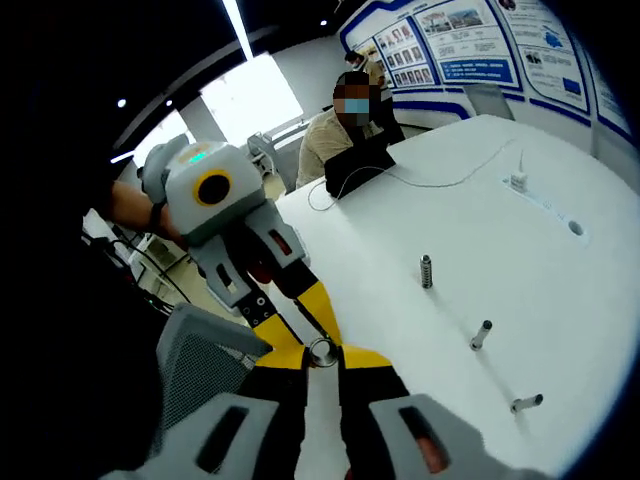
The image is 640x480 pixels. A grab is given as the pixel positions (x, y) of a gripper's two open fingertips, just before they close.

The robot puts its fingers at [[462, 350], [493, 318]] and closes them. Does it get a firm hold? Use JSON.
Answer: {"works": true}

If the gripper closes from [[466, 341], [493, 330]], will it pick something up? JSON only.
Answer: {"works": true}

